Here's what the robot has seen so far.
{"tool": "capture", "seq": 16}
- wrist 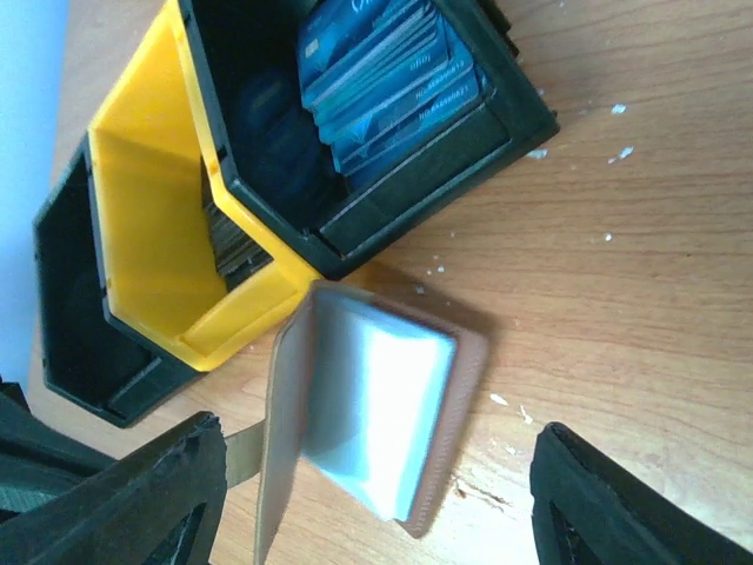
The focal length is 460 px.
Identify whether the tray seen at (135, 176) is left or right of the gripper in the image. left
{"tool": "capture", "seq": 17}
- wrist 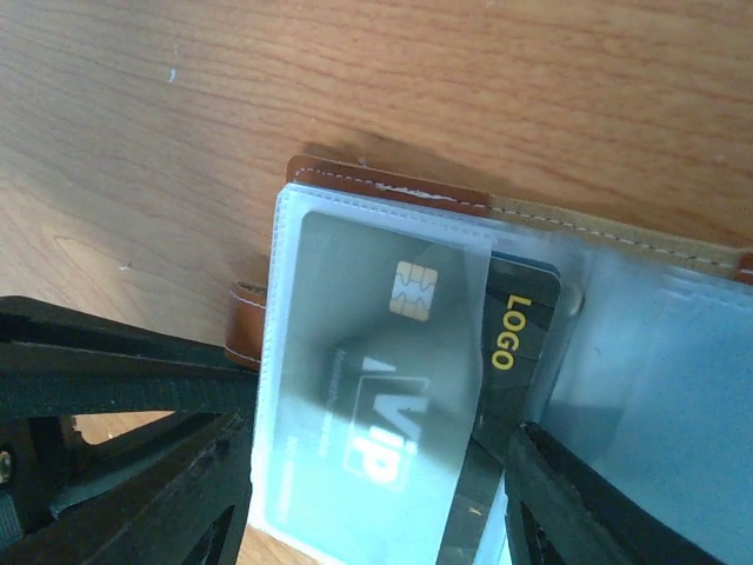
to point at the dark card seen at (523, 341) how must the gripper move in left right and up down right: 0.027 meters and up: 0.022 meters
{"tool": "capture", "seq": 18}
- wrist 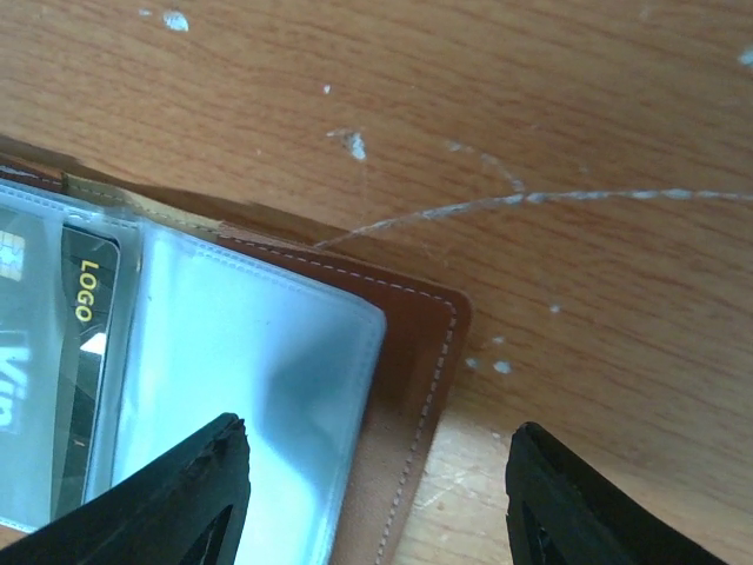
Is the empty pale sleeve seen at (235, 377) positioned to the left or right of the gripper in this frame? left
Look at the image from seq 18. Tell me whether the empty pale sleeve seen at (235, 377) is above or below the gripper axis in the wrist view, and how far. up: 0.003 meters
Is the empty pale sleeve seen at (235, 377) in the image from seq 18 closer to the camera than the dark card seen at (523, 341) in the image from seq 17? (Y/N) N
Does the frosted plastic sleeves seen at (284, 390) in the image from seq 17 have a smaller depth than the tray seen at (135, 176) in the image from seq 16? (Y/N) Y
